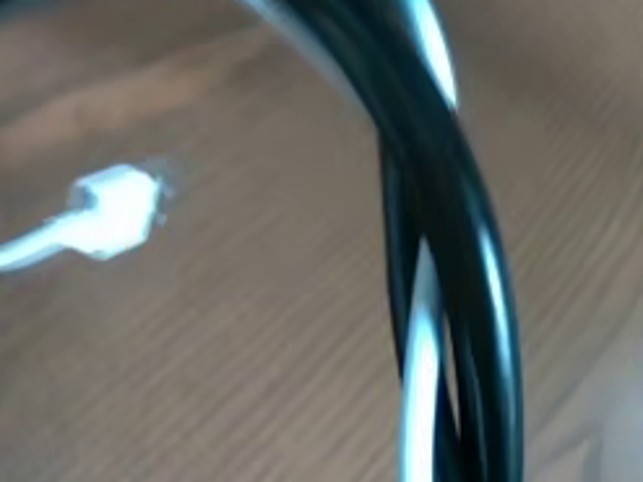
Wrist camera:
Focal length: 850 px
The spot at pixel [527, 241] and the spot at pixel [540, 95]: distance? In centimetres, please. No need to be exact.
It comes to 8 cm.
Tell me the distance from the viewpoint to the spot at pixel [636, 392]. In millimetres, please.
That's 325 mm.
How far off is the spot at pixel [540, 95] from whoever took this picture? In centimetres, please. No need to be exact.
Depth: 37 cm.
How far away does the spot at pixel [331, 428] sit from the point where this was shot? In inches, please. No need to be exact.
10 in from the camera.
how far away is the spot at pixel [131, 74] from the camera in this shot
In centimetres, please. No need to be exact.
Roughly 28 cm.
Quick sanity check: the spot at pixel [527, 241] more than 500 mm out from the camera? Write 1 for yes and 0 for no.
0
